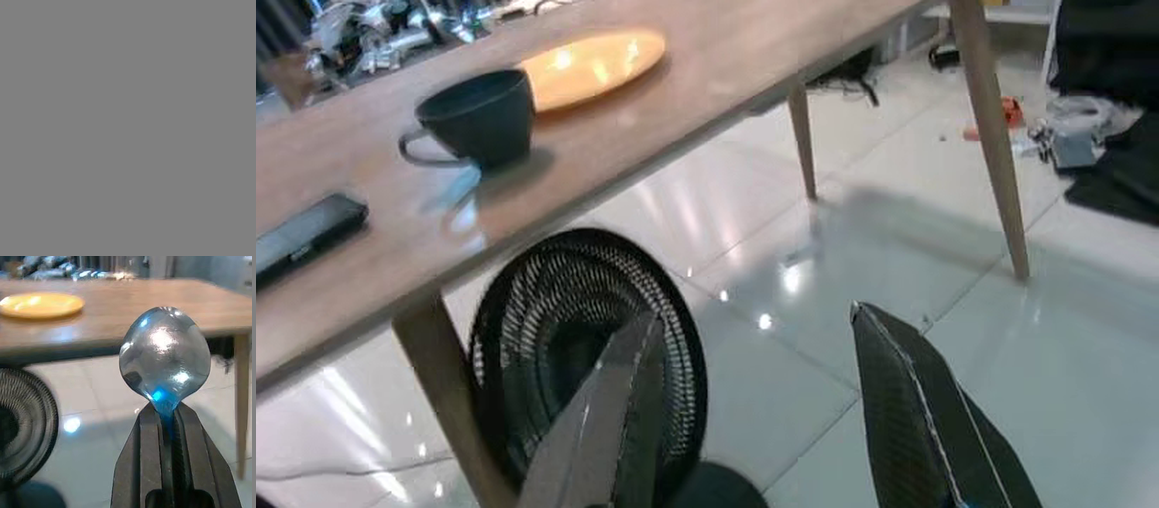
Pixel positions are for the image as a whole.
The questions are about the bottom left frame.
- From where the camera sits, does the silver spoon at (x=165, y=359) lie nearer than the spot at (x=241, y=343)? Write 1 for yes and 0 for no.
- 1
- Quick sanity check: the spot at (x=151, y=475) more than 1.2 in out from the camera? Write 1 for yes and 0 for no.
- 1
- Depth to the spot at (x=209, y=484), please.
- Approx. 0.065 m.
